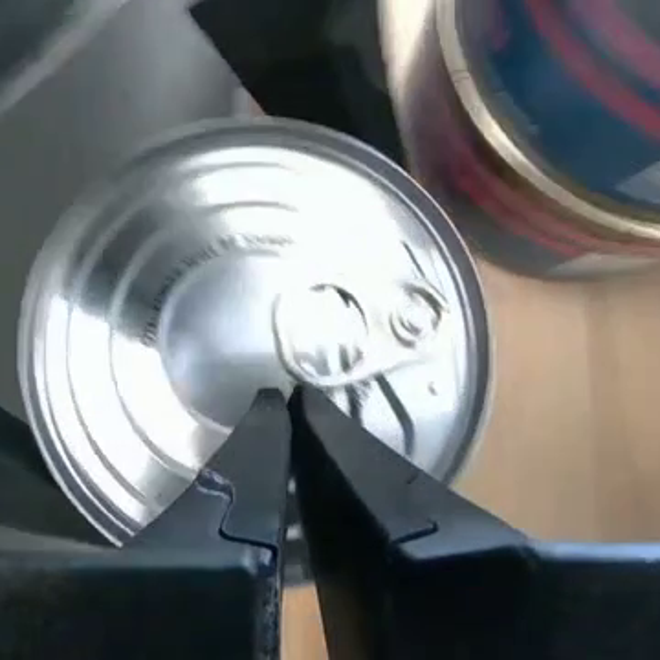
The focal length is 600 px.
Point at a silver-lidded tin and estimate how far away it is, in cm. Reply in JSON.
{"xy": [259, 211], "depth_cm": 11.8}
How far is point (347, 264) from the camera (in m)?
0.117
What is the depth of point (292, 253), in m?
0.117
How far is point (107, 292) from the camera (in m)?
0.115
